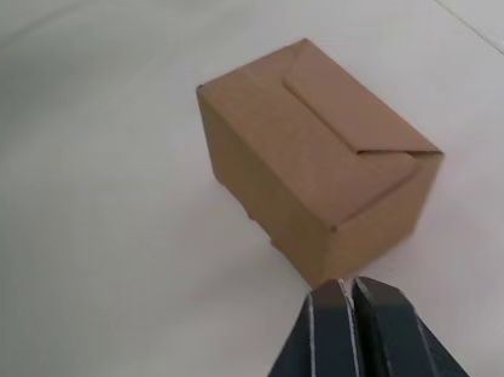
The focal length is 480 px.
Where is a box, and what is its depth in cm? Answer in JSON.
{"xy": [322, 162], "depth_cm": 19.3}
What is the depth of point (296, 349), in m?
0.071
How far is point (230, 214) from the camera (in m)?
0.249
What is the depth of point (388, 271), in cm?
23.4
